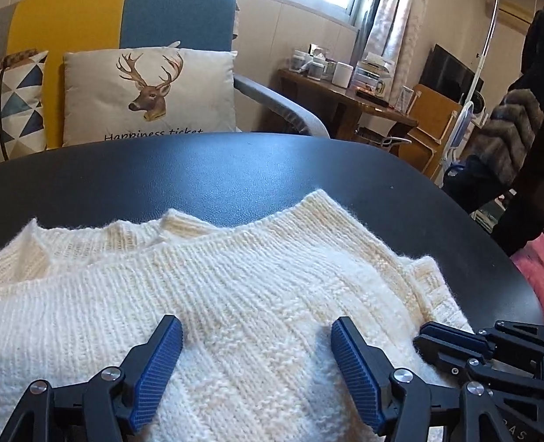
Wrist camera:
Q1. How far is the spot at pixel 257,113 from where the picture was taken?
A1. ~50.2 inches.

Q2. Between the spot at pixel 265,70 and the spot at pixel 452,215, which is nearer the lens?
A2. The spot at pixel 452,215.

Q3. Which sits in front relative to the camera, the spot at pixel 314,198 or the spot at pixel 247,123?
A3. The spot at pixel 314,198.

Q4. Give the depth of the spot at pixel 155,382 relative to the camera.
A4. ~2.9 inches.

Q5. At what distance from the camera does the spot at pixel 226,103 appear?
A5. ~28.8 inches.

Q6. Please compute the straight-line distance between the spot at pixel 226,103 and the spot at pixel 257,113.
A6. ~22.8 inches.

